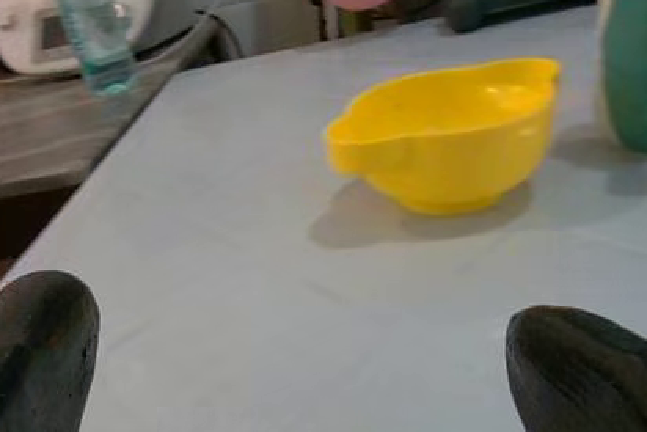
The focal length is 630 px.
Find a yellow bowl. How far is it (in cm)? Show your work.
Location: (446, 140)
Edges: (329, 159), (552, 126)
Apparent span = √((552 − 329)² + (159 − 126)²) = 225 px
Physical span ≈ 10.7 cm
Depth = focal length × physical span ÷ apparent span = 630 × 10.7 ÷ 225 = 30.0 cm
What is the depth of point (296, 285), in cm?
31.2
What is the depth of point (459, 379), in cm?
23.1
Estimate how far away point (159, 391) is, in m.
0.26
